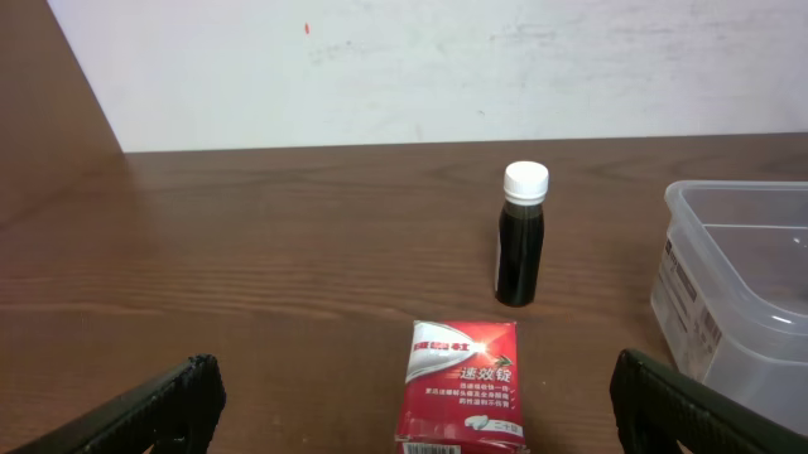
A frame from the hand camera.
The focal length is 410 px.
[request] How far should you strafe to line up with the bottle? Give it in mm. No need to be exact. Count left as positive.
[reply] -81
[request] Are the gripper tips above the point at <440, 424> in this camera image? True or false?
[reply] True
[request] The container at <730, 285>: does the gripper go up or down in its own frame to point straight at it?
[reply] down
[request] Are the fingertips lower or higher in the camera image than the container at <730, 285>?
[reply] Lower
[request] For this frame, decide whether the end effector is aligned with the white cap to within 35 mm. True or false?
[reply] False
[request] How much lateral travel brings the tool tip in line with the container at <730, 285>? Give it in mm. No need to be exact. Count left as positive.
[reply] -169
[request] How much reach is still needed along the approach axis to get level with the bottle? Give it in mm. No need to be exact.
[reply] 191
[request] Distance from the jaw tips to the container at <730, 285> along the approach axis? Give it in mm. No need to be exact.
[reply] 106
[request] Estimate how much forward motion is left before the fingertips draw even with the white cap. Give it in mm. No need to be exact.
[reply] 191
